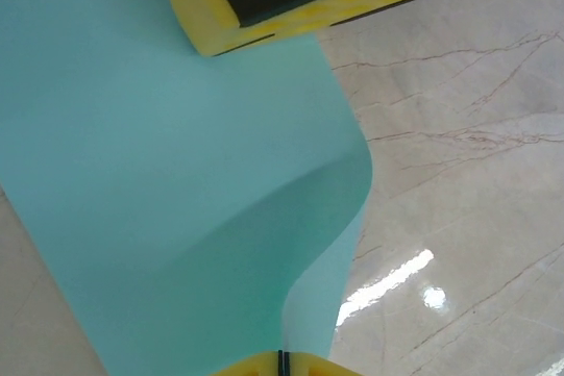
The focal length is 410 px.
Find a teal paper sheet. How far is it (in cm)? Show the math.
Pixel: (179, 183)
Edges: (26, 227), (324, 60)
Apparent span = √((324 − 26)² + (227 − 60)²) = 342 px
Real span ≈ 9.7 cm
Distance = focal length × real span ÷ apparent span = 410 × 9.7 ÷ 342 = 11.6 cm
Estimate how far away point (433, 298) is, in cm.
13.8
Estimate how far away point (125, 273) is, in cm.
11.4
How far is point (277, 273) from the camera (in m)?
0.12
